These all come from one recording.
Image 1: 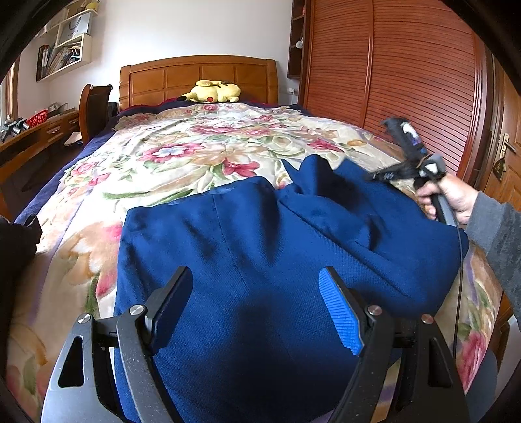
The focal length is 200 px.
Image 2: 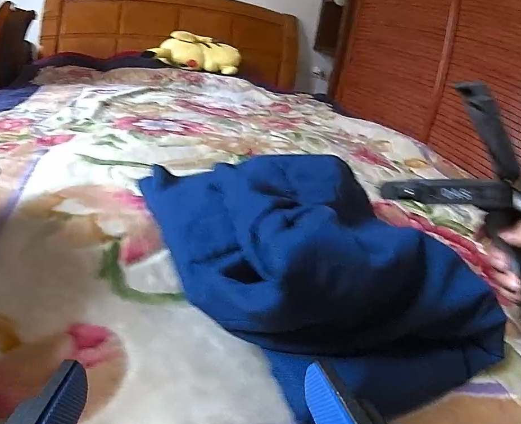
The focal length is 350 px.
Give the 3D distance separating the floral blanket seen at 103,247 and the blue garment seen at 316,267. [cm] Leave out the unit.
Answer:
18.2
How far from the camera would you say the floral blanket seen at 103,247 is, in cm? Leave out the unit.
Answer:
26.0
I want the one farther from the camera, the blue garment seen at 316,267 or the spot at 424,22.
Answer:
spot at 424,22
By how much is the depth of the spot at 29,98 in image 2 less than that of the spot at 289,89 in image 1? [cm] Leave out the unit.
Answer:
90.0
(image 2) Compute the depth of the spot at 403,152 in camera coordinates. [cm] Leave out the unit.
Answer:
96.7
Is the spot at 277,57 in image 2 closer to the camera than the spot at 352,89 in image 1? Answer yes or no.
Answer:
No.
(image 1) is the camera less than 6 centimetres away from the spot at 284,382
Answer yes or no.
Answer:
No.
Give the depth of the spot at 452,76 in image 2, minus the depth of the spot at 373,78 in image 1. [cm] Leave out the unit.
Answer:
34.2
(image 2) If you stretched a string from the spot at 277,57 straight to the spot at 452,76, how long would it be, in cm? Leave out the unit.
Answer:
107.5
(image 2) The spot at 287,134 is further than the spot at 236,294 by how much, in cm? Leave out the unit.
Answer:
67.5
